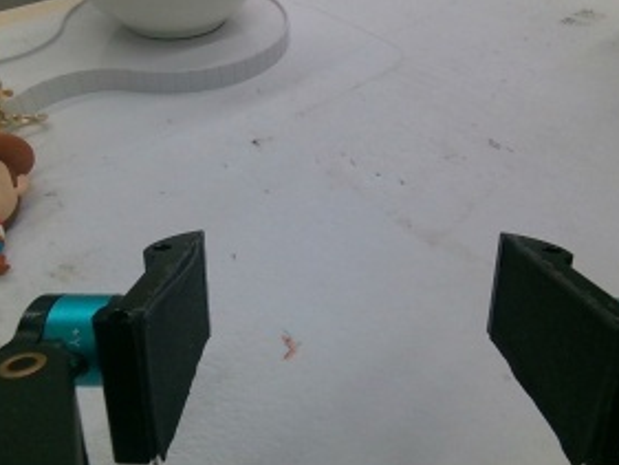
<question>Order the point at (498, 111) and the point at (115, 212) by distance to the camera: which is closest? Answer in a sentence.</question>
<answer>The point at (115, 212) sits closer.</answer>
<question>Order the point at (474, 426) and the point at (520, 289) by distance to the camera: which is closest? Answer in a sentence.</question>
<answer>The point at (520, 289) is closer.</answer>
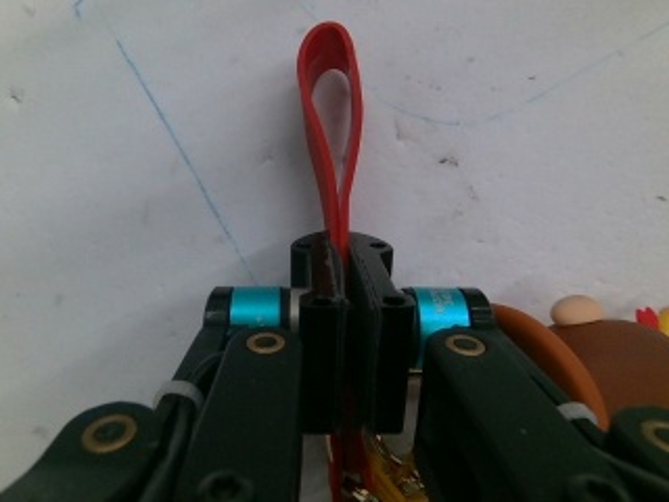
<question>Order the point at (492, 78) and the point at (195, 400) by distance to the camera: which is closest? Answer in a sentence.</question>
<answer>The point at (195, 400) sits closer.</answer>
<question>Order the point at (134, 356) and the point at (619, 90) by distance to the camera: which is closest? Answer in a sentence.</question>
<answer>The point at (134, 356) is closer.</answer>
